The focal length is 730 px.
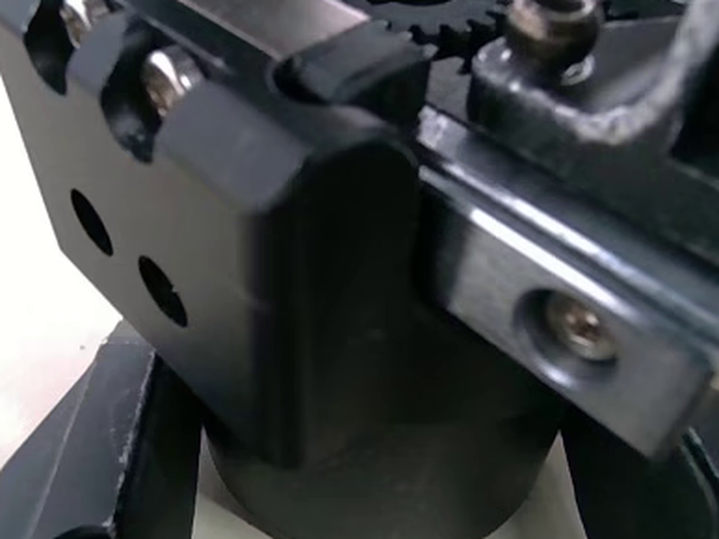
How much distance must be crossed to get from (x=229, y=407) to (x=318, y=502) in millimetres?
23

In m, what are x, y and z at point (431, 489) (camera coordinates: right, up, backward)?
(0.007, -0.022, -0.075)

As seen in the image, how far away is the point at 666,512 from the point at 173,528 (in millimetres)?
47

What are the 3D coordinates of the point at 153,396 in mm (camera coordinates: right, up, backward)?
(-19, -12, -66)

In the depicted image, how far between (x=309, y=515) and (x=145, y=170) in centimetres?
4.4

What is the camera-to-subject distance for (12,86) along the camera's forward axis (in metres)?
0.06

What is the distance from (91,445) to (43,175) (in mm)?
24

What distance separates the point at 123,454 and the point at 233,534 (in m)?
0.03

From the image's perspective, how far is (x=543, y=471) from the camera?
0.298 feet

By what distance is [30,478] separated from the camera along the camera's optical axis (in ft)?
0.19

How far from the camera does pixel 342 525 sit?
3.07 inches

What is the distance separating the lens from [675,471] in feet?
0.22

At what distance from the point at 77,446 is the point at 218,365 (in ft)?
0.06

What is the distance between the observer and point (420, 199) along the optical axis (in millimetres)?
52

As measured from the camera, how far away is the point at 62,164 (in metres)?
0.06

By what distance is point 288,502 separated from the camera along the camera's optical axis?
7.7 cm

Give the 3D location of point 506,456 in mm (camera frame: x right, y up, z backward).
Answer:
(15, -19, -76)

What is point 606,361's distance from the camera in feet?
0.16
